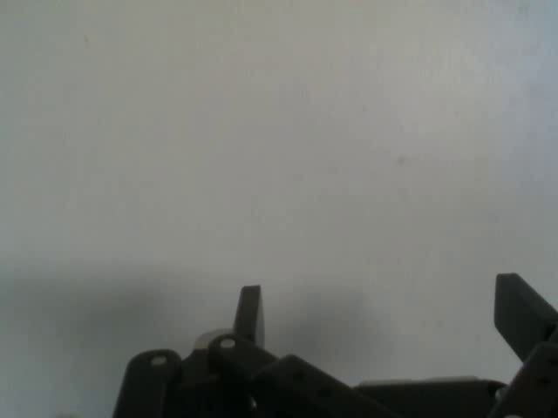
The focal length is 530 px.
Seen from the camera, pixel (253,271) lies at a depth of 27.2cm.
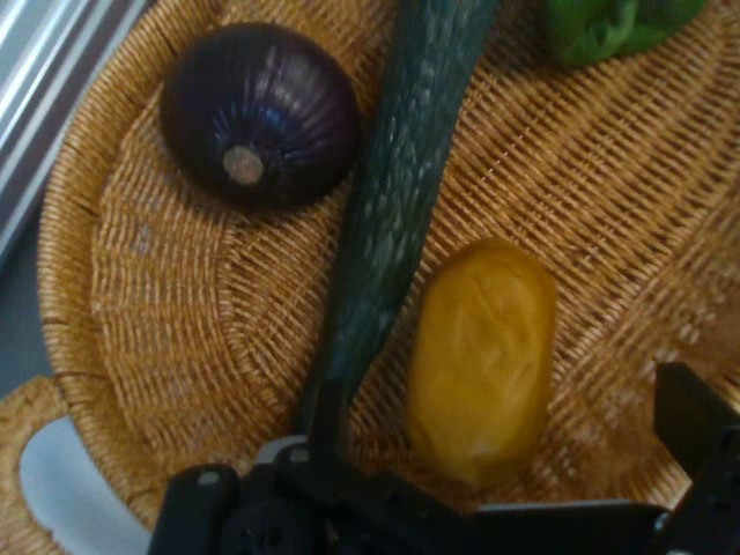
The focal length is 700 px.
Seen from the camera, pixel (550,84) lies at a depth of 30.8cm.
